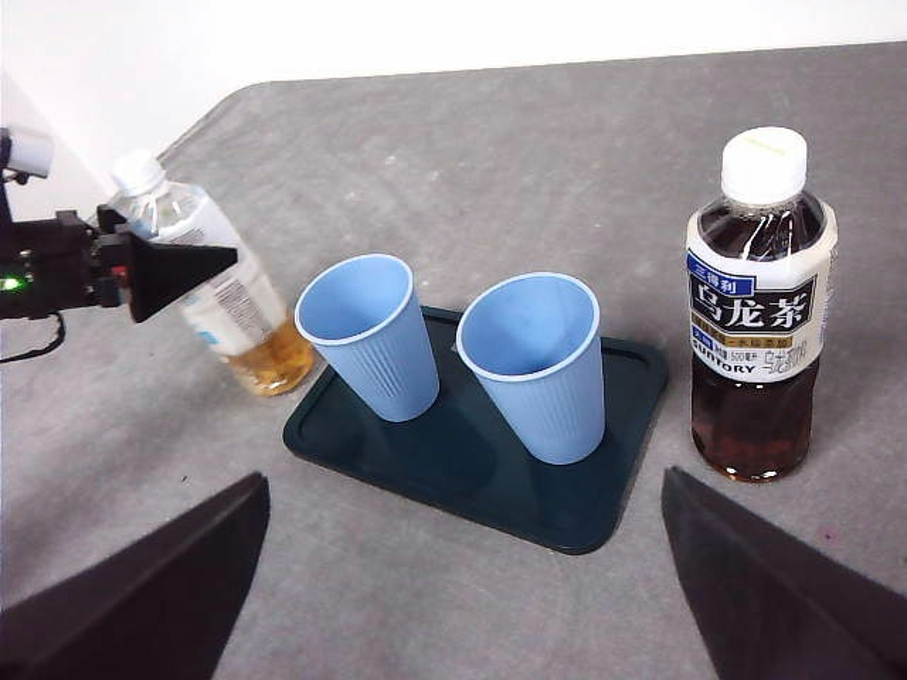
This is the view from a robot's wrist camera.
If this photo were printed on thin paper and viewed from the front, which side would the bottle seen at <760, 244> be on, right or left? right
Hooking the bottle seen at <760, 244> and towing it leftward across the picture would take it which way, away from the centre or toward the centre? toward the centre
